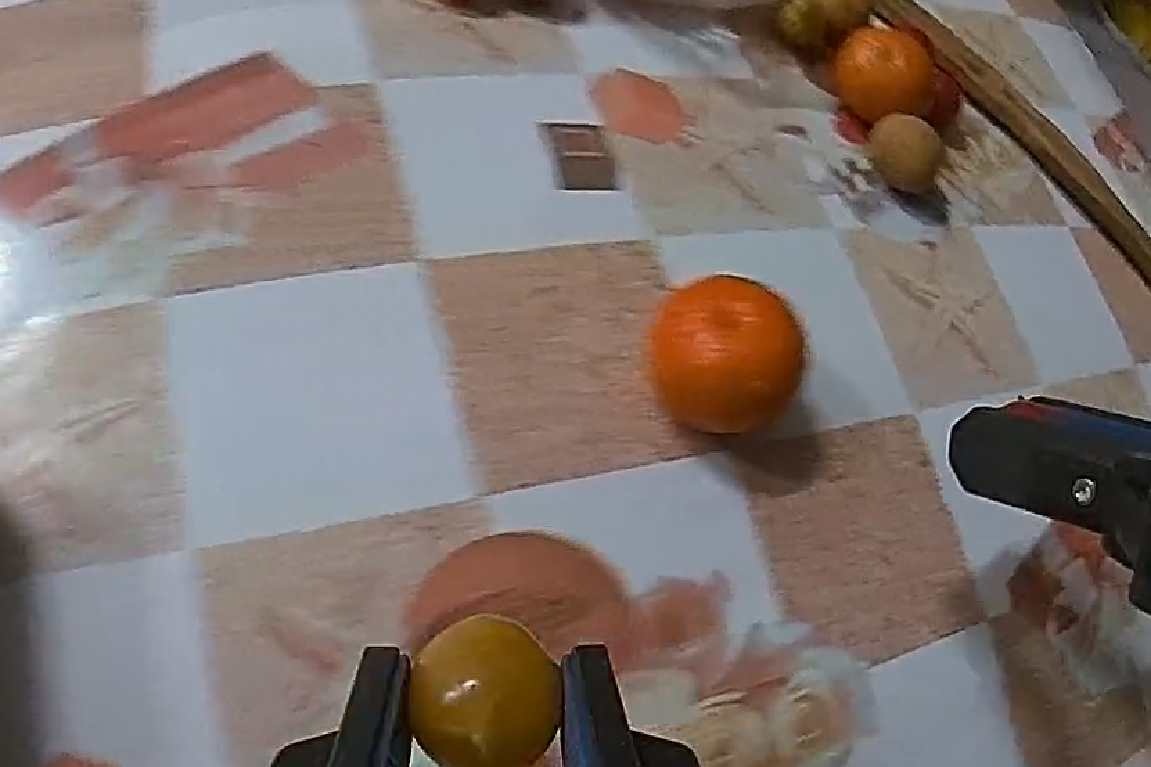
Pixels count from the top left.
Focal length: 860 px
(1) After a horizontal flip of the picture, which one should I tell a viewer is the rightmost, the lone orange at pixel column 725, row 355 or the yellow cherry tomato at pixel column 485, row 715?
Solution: the yellow cherry tomato
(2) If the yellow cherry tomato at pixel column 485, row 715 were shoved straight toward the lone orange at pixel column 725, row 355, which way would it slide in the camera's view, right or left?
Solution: right
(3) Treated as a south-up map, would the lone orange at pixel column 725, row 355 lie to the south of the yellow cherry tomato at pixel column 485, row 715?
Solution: yes
